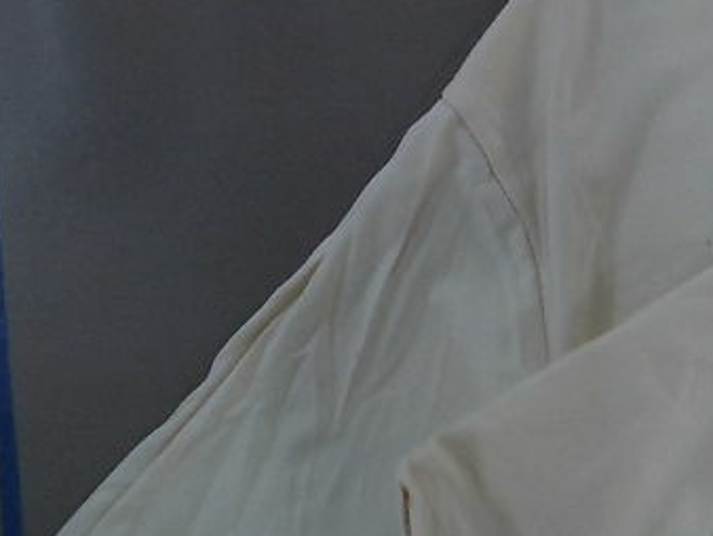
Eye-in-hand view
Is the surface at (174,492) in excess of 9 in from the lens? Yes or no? yes
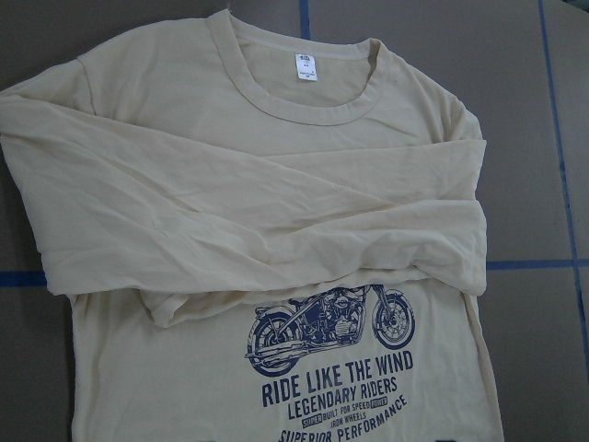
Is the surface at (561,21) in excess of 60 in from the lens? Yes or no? no
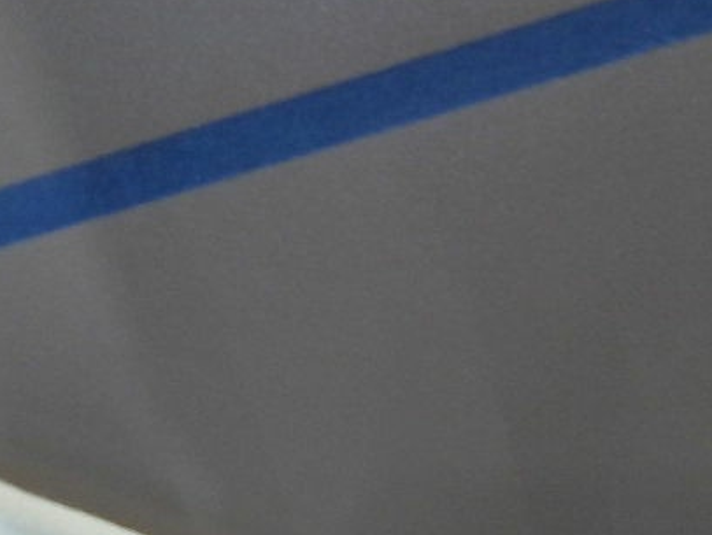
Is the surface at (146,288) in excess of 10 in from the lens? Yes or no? no
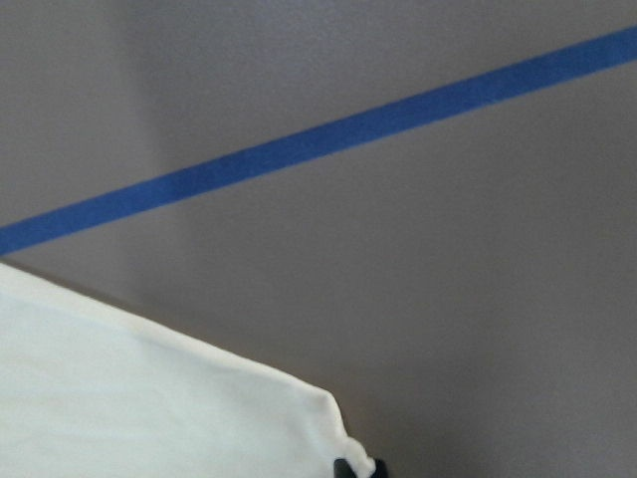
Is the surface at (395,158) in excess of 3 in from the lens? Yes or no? yes
